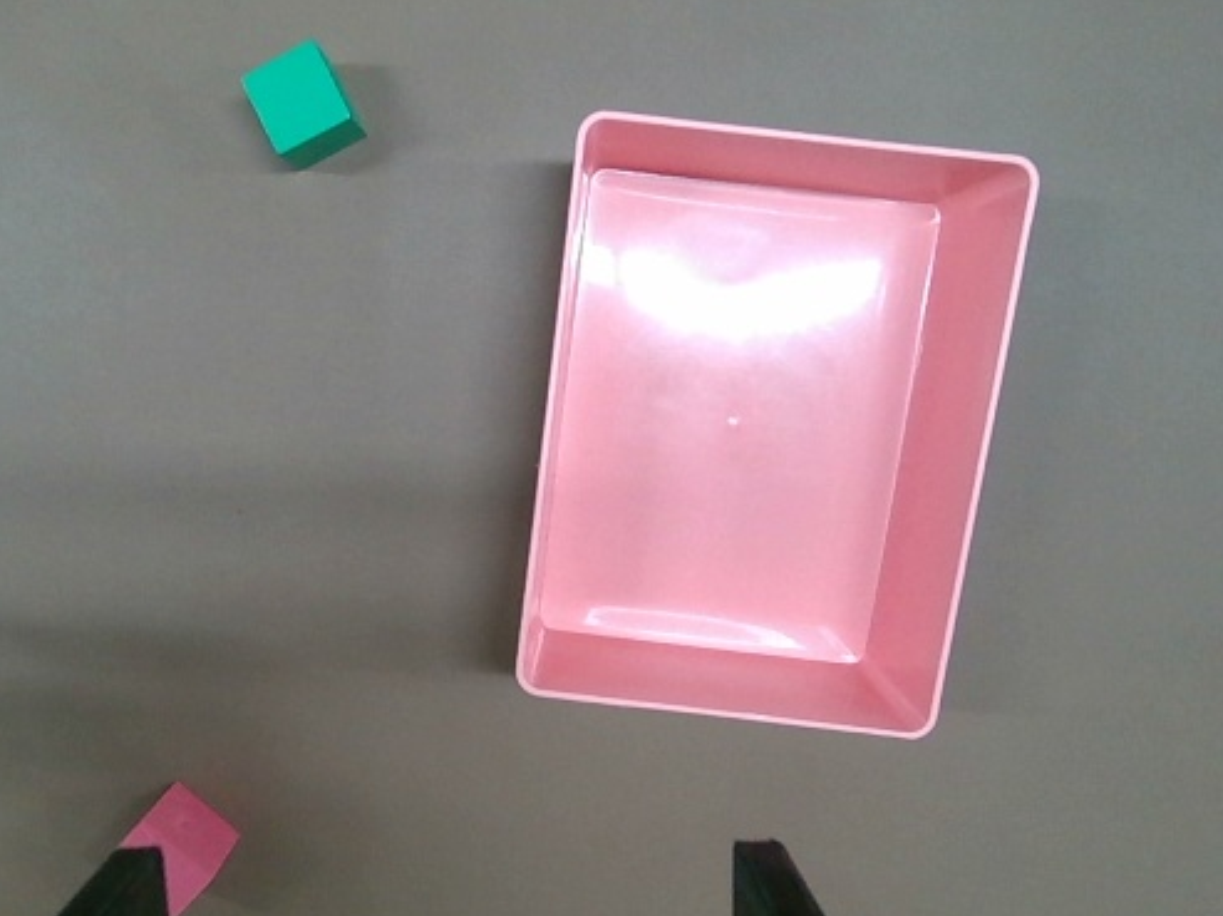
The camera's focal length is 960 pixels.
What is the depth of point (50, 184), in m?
0.611
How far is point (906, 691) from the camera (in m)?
0.574
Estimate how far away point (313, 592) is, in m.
0.650
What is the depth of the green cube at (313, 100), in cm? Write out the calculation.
Physical size ≈ 5.0 cm
Edges: (264, 125), (342, 86)
Size in the image = √((342 - 264)² + (125 - 86)²) = 87 px
Depth = focal length · physical size / size in the image = 960 · 5.0 / 87 = 55.2 cm
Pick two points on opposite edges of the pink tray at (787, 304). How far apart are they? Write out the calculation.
Physical size ≈ 32.7 cm
Edges: (743, 716), (810, 134)
Size in the image = √((810 - 743)² + (716 - 134)²) = 586 px
